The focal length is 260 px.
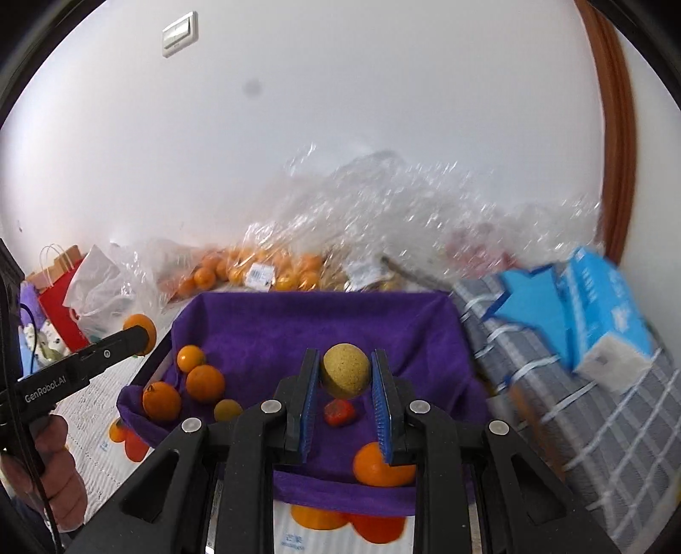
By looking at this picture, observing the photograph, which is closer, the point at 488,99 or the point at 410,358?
the point at 410,358

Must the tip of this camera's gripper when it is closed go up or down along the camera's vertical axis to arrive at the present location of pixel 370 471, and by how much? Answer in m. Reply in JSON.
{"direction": "down", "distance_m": 0.075}

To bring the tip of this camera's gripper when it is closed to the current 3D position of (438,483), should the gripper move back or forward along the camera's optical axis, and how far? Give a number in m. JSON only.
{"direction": "back", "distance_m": 0.084}

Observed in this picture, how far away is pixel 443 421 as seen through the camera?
0.068m

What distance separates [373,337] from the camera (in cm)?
27.1

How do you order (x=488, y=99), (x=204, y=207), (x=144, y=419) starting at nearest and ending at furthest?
(x=144, y=419) → (x=488, y=99) → (x=204, y=207)

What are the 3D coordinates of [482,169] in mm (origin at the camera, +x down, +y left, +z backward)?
(-191, -217, -342)

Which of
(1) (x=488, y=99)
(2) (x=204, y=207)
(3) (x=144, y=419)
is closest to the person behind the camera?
(3) (x=144, y=419)

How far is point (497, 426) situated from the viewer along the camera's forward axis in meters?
0.061

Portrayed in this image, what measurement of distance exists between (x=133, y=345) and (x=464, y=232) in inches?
15.98

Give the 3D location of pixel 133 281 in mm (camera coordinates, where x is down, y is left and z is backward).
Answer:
(-13, 300, -281)

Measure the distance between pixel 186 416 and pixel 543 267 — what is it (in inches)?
17.49

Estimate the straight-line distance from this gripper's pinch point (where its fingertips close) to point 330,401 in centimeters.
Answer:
10.4

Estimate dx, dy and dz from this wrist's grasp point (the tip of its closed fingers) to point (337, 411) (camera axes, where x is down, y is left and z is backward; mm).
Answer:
(56, 7, -58)

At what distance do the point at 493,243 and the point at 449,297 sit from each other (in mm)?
142

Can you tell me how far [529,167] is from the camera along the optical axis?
0.319m

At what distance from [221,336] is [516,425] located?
33.5 cm

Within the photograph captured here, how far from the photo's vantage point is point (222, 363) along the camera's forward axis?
26.4 cm

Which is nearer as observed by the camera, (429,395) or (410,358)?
(429,395)

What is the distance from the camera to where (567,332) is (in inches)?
7.74

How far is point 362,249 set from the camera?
35.8 cm

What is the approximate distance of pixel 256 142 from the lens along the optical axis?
14.50 inches

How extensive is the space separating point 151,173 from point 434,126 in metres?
0.558

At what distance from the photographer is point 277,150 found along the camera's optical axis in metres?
0.373

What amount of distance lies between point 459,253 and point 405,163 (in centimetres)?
15.8

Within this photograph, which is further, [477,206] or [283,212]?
[283,212]

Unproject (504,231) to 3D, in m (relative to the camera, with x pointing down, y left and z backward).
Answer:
(-0.088, -0.238, -0.334)
